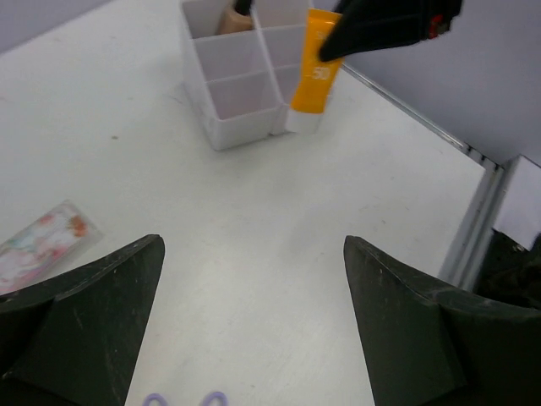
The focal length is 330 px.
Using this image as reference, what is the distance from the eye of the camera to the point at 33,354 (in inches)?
2.69

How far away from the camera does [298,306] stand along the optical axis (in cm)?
41.6

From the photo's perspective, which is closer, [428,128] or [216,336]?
[216,336]

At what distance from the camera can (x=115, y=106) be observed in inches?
19.07

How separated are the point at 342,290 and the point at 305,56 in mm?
293

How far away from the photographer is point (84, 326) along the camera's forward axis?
87mm

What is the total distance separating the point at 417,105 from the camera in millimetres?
654

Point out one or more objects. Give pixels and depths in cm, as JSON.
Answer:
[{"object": "tan bottle", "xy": [235, 19], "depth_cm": 43.3}, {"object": "tray", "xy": [245, 131], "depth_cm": 46.9}]

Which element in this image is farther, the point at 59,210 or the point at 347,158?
the point at 347,158

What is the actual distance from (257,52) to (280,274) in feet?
0.982

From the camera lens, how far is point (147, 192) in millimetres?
439

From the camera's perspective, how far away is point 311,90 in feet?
0.982

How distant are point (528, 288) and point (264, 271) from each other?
1.055 feet

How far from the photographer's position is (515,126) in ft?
1.898

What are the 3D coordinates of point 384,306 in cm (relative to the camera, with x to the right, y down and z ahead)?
(3.7, 3.1, 10.1)

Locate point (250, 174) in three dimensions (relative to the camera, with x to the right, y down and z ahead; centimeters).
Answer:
(-1.9, -4.6, 48.3)

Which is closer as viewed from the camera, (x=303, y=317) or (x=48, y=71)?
(x=303, y=317)

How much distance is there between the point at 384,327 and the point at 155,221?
36.9 centimetres
